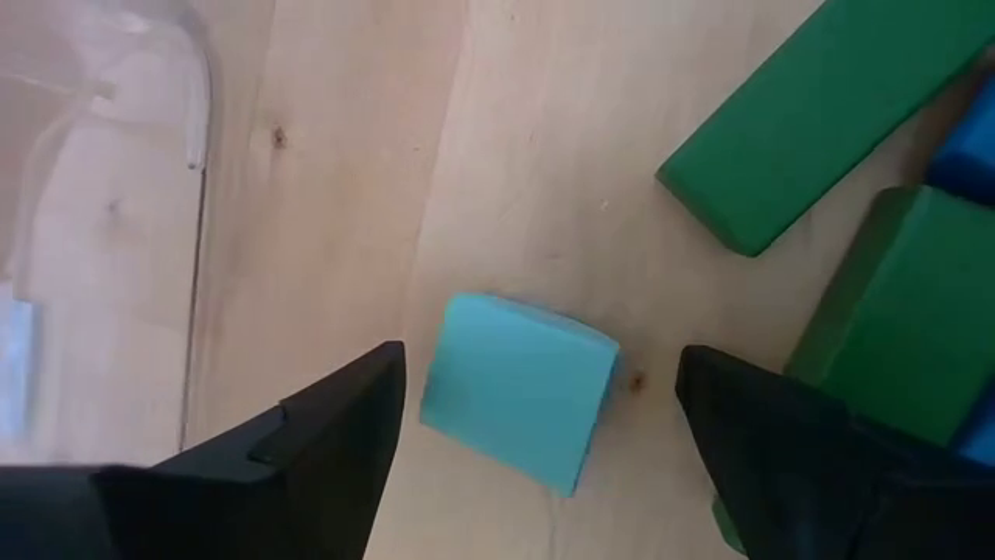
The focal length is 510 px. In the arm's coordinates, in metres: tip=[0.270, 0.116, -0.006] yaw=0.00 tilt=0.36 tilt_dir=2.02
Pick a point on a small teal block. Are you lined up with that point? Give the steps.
Small teal block: at (520, 389)
Where the gripper would land: (548, 373)
Gap right in the image ~ -0.005 m
Gap up in the image ~ 0.000 m
Image right, in the arm's axes = (cos(yaw), sin(yaw)) = (cos(0.00), sin(0.00)) = (1.000, 0.000)
Image up, in the arm's axes = (-sin(yaw), cos(yaw)) = (0.000, 1.000)
Move = gap right * image right + gap up * image up = -0.005 * (1.000, 0.000) + 0.000 * (0.000, 1.000) = (-0.005, 0.000) m
Goal = tip + move = (0.270, 0.116) + (-0.005, 0.000) = (0.265, 0.116) m
Length of the move = sqrt((-0.005)**2 + 0.000**2) = 0.005 m
Lined up (within 0.02 m)? 0.005 < 0.02, so yes
